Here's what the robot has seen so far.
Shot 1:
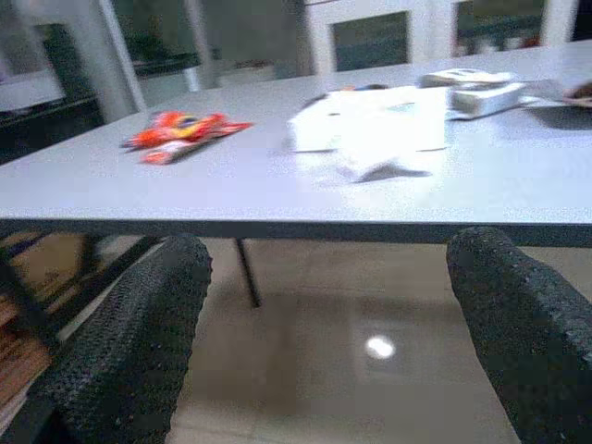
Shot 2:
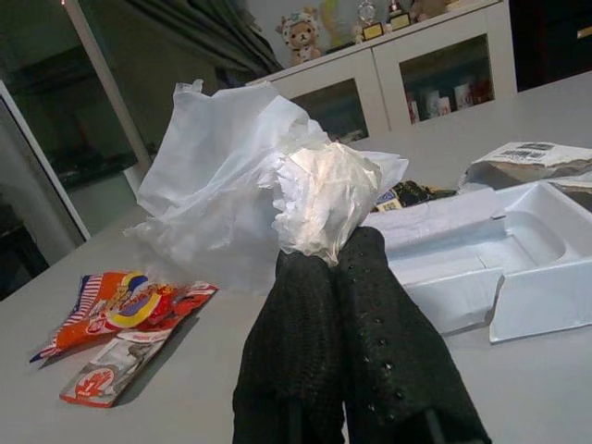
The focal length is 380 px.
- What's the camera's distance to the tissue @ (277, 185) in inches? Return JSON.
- {"result_in": 4.0}
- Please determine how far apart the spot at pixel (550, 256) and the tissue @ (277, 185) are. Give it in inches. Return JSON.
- {"result_in": 7.8}
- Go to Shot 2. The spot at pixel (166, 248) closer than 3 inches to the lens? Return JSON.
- {"result": false}
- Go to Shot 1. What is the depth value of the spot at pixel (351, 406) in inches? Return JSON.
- {"result_in": 34.3}
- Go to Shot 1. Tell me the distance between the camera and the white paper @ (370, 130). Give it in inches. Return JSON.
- {"result_in": 11.9}
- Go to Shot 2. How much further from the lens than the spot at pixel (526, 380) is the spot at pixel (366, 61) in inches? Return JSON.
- {"result_in": 33.1}
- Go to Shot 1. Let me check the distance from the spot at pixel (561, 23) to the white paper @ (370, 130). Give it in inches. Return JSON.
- {"result_in": 42.3}
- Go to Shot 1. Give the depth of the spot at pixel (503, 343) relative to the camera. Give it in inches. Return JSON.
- {"result_in": 2.9}
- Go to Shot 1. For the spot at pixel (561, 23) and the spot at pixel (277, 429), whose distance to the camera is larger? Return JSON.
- {"result": "spot at pixel (561, 23)"}
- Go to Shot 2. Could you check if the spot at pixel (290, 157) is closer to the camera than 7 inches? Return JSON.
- {"result": true}
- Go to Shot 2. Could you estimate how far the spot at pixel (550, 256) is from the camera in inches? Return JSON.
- {"result_in": 8.7}
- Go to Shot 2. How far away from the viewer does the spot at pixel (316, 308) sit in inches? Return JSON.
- {"result_in": 2.7}
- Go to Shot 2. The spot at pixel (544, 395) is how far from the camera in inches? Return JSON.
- {"result_in": 6.1}
